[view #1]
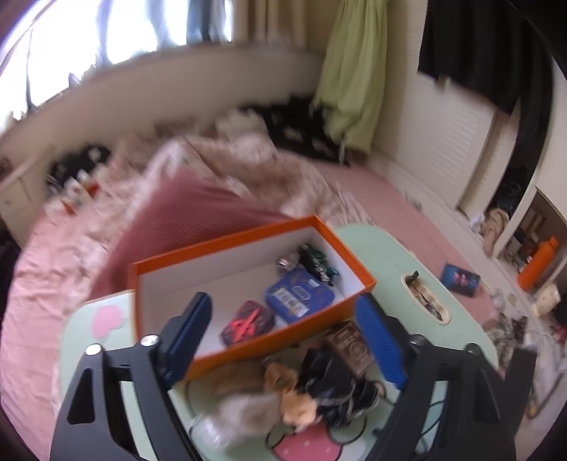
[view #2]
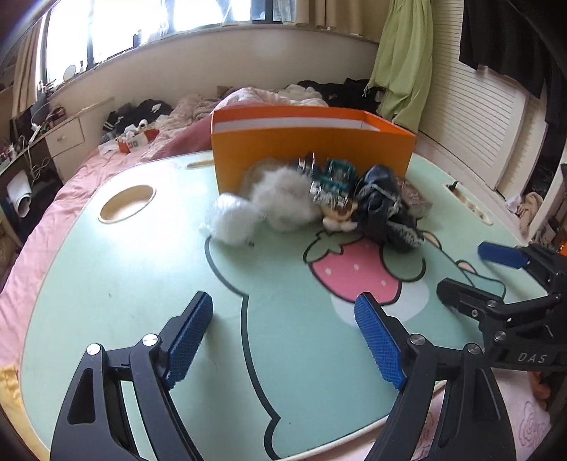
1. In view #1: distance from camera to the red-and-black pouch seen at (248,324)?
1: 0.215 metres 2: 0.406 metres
1
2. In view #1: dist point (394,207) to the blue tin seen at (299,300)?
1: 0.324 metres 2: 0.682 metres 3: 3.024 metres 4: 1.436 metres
2
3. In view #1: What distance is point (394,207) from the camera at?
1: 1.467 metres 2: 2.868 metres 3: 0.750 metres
3
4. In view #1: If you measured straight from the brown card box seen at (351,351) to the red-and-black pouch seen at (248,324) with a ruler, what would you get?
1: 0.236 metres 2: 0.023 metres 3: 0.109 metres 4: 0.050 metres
3
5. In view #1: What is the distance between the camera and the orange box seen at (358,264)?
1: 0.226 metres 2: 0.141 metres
1
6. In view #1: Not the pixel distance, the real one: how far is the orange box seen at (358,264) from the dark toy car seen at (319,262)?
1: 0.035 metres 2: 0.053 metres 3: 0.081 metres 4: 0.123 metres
2
